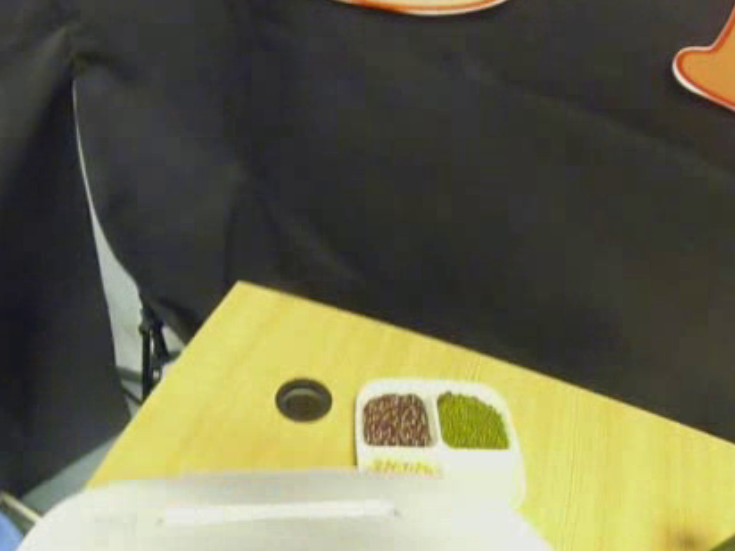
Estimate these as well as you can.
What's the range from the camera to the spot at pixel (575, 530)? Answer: Estimated at 0.450 m.
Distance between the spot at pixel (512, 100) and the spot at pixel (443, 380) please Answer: Close to 0.329 m.
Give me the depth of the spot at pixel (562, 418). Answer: About 0.569 m from the camera.
